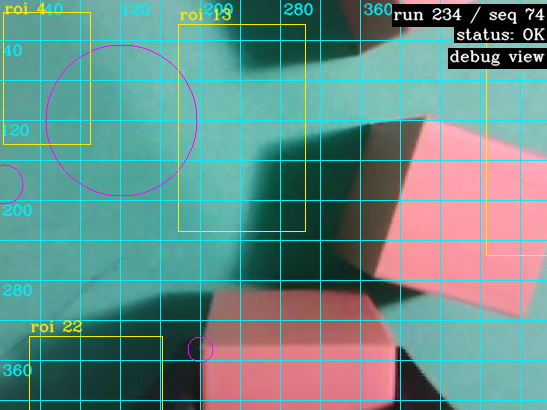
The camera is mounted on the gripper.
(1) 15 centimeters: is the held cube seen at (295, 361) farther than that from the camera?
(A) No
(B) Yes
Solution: A
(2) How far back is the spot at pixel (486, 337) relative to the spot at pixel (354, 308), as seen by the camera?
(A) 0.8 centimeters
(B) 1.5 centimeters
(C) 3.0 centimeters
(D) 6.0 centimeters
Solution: C
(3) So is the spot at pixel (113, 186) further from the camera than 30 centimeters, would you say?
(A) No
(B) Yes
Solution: A
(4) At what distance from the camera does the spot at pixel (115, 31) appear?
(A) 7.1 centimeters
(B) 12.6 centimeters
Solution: B
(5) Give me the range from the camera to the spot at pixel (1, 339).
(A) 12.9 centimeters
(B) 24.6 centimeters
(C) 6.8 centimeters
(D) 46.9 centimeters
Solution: A
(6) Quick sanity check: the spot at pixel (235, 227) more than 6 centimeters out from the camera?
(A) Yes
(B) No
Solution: A
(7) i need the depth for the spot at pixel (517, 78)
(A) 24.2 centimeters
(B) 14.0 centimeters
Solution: B
